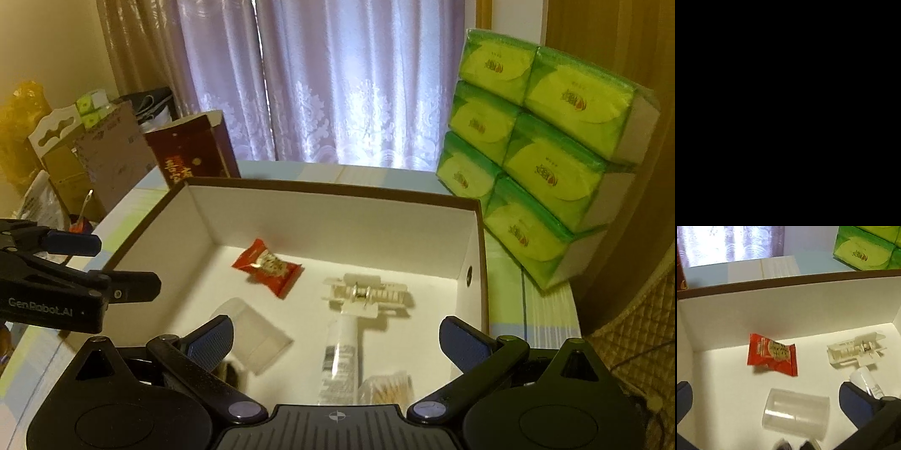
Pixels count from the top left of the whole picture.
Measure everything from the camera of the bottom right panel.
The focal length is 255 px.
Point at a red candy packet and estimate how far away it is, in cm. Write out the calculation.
Position in the image: (772, 355)
Edges: (770, 369), (777, 342)
Size in pixels = sqrt((777 - 770)^2 + (369 - 342)^2) = 28 px
Physical size ≈ 3.7 cm
Depth = focal length * physical size / size in pixels = 255 * 3.7 / 28 = 33.7 cm
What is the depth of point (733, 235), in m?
1.33
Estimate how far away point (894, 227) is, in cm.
40.7
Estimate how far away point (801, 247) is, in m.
1.16
